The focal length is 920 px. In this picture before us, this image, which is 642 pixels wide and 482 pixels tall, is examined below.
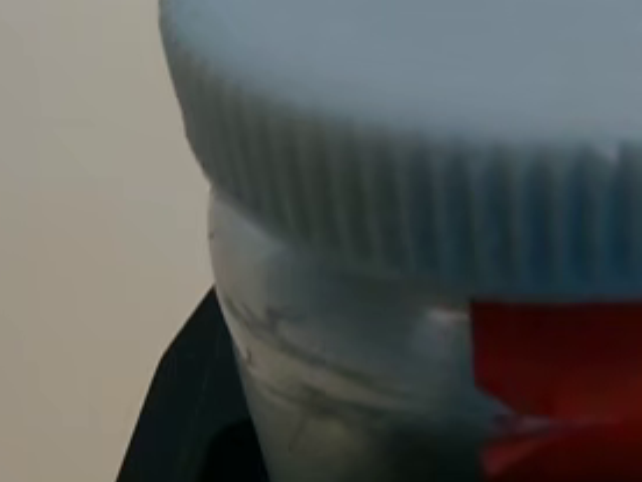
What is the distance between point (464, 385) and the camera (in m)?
0.065

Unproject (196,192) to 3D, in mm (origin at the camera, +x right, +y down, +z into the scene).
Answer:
(-33, -14, 266)

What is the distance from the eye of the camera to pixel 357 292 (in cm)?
6.7

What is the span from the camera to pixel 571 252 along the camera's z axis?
57 millimetres

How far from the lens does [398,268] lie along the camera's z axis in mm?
62

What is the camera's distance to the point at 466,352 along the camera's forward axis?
6.4 cm

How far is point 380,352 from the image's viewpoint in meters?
0.068

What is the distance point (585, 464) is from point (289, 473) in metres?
0.027

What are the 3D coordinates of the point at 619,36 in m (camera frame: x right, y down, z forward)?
(0.019, -0.013, 0.057)

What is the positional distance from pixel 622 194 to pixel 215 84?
0.091 ft

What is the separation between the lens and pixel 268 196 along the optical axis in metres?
0.064

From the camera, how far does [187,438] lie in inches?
3.36

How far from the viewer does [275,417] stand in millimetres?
79

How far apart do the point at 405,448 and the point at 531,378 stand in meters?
0.012

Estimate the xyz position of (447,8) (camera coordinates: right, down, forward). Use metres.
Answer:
(0.009, -0.016, 0.062)
